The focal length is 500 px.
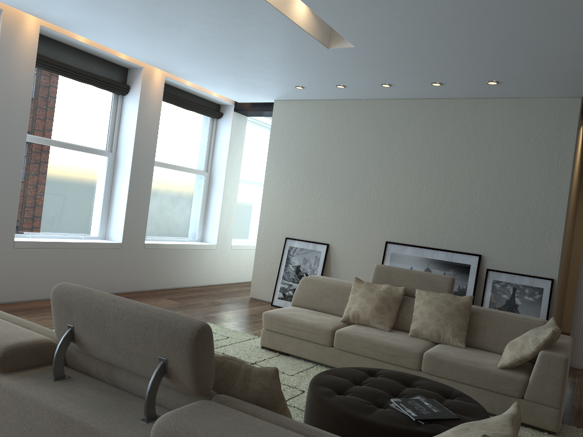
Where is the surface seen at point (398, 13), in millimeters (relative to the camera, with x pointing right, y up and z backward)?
(834, 1604, -3946)

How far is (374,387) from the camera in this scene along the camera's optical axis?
3.07m

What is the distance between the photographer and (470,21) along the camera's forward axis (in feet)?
12.9

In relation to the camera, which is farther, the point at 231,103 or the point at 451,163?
the point at 231,103

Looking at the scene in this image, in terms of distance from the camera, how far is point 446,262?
20.0ft

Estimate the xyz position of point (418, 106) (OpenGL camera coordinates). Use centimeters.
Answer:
(161, 142, -643)

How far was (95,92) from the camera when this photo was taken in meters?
6.48

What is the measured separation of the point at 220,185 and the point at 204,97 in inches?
56.6

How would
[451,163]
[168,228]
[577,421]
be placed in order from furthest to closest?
[168,228]
[451,163]
[577,421]

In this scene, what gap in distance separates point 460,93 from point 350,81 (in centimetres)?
129

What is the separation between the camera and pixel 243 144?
8650mm

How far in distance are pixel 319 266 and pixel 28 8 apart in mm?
4478

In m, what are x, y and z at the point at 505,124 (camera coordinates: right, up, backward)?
(2.49, 1.09, -5.89)

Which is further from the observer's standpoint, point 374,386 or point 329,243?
point 329,243

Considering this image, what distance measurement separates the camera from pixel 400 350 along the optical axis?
4117mm

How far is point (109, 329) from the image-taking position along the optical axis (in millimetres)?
1851

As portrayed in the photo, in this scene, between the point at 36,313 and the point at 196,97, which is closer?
the point at 36,313

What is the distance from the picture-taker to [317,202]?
7.09 metres

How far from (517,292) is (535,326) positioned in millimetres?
1551

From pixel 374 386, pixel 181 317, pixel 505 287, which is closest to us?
pixel 181 317

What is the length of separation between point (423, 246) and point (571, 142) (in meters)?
2.00

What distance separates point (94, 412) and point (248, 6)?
348cm

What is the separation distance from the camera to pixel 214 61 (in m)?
5.91
